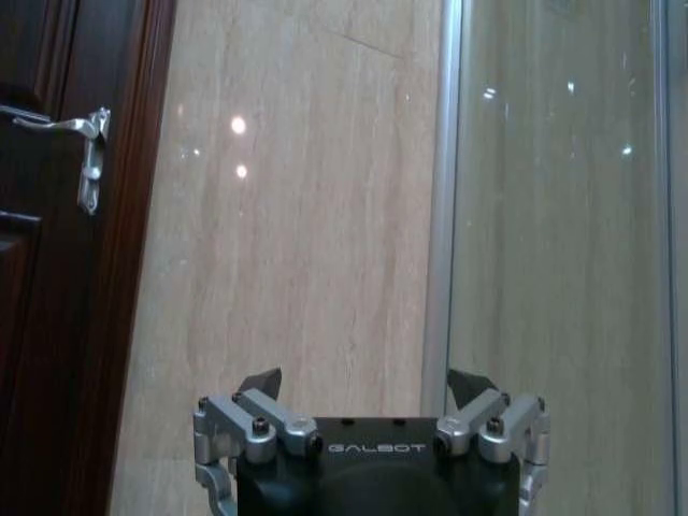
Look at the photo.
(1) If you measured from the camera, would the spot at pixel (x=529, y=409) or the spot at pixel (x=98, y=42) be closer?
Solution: spot at pixel (x=529, y=409)
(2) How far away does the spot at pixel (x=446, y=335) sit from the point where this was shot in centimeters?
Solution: 64.9
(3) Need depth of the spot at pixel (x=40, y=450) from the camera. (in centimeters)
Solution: 56.5
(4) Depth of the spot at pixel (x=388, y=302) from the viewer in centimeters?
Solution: 66.1
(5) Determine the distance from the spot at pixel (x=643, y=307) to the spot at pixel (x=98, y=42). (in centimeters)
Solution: 88.4
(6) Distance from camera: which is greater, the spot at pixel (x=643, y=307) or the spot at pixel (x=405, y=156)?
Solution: spot at pixel (x=405, y=156)
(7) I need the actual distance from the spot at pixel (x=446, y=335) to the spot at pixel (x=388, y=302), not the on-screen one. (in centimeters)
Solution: 11.7
